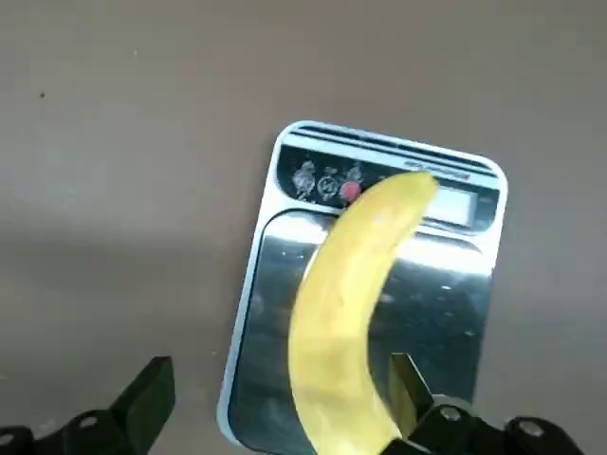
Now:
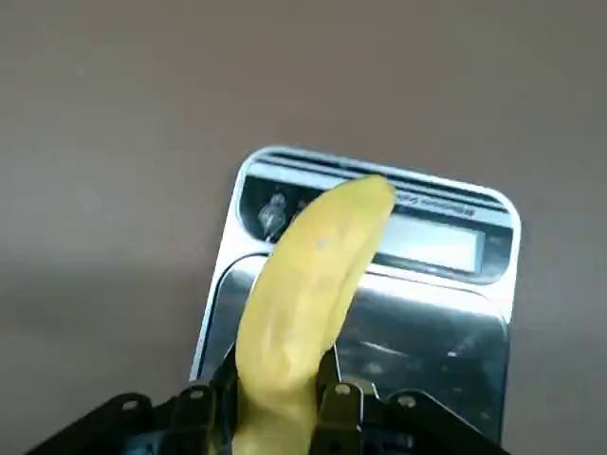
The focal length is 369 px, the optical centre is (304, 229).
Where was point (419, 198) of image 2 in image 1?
[424, 165]
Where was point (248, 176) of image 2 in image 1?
[283, 146]
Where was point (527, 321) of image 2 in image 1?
[505, 267]
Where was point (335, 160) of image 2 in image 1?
[355, 133]
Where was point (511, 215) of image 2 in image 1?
[499, 179]
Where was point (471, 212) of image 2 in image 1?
[467, 177]
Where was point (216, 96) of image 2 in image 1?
[251, 72]
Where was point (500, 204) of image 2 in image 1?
[491, 170]
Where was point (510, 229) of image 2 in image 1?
[497, 191]
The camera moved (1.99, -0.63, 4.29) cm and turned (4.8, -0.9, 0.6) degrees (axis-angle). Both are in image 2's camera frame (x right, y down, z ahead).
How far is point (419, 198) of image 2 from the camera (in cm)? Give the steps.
In image 1: (424, 165)
Lens distortion: small
Without the rotation = (424, 165) rotated by (-4.8, 0.9, -0.6) degrees = (429, 195)
Parallax in x = 429 - 419 = 10 px
Pixels from centre = 429 - 304 = 125 px
Depth = (focal length × move right - pixels from centre × move ahead) / parallax = (369 × 1.99 - 125 × 4.29) / 10 = (734.31 - 536.25) / 10 = 198.06 / 10 = 19.8 cm
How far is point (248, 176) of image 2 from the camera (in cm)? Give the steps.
In image 1: (283, 146)
Lens distortion: small
Without the rotation = (283, 146) rotated by (-4.8, 0.9, -0.6) degrees = (288, 178)
Parallax in x = 288 - 248 = 40 px
Pixels from centre = 288 - 304 = -16 px
Depth = (focal length × move right - pixels from centre × move ahead) / parallax = (369 × 1.99 - (-16) × 4.29) / 40 = (734.31 - (-68.64)) / 40 = 802.95 / 40 = 20.1 cm
